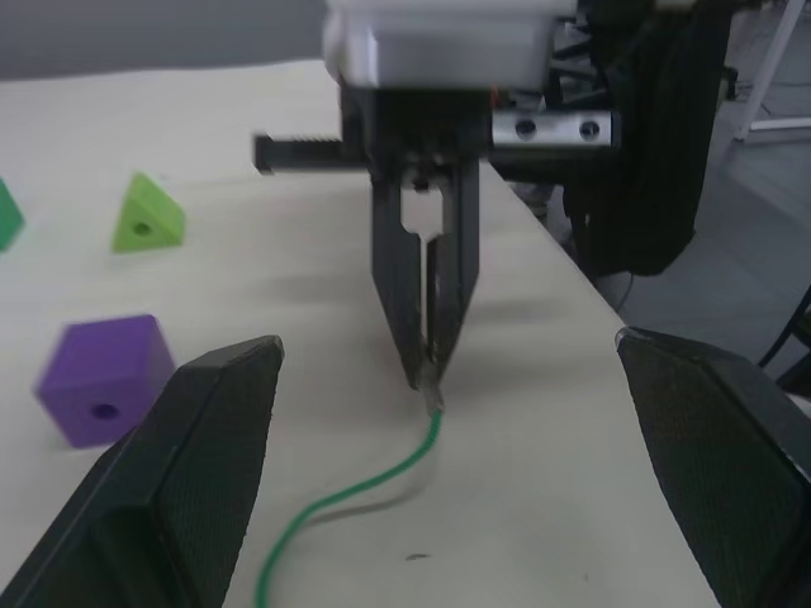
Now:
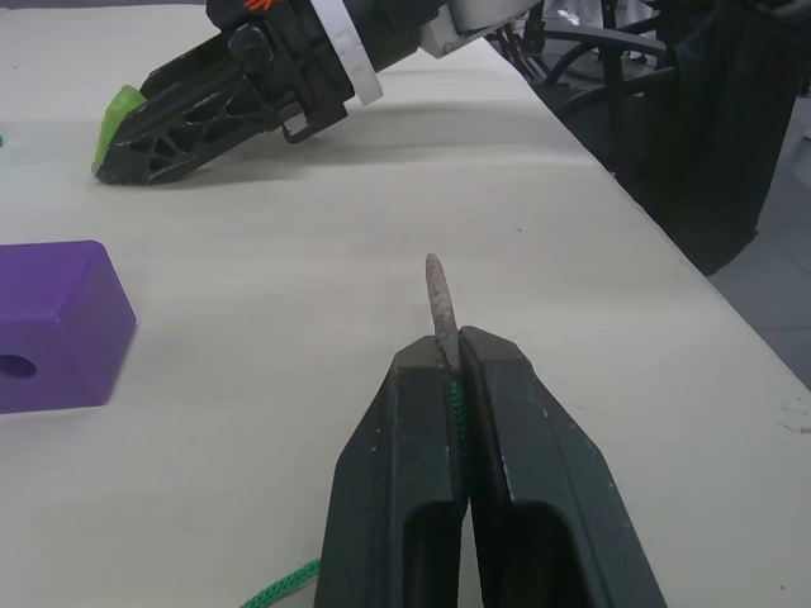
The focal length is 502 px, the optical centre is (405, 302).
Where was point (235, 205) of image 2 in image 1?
[235, 267]
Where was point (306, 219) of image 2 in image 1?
[295, 275]
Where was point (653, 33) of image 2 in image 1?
[588, 59]
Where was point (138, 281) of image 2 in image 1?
[169, 338]
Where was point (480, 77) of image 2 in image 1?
hidden
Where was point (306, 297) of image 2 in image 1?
[304, 340]
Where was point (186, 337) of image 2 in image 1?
hidden
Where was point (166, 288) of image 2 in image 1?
[193, 341]
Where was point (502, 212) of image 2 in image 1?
hidden
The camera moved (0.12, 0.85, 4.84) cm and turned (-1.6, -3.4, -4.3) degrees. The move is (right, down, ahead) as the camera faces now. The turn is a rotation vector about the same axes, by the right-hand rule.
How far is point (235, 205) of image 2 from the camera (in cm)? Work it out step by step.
Same point in image 1: (235, 267)
Lens distortion: small
Without the rotation = (235, 267) rotated by (1.6, 3.4, 4.3) degrees = (271, 242)
Disparity in y = 242 − 205 = 37 px
Pixels from centre = 242 − 302 = -60 px
Depth = (focal length × move down − pixels from centre × move ahead) ÷ disparity = (502 × 0.85 − (-60) × 4.84) ÷ 37 = (426.7 − (-290.4)) ÷ 37 = 717.1 ÷ 37 = 19.4 cm
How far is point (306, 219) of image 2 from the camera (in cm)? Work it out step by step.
Same point in image 1: (295, 275)
Lens distortion: small
Without the rotation = (295, 275) rotated by (1.6, 3.4, 4.3) degrees = (328, 254)
Disparity in y = 254 − 219 = 35 px
Pixels from centre = 254 − 302 = -48 px
Depth = (focal length × move down − pixels from centre × move ahead) ÷ disparity = (502 × 0.85 − (-48) × 4.84) ÷ 35 = (426.7 − (-232.32)) ÷ 35 = 659.02 ÷ 35 = 18.8 cm
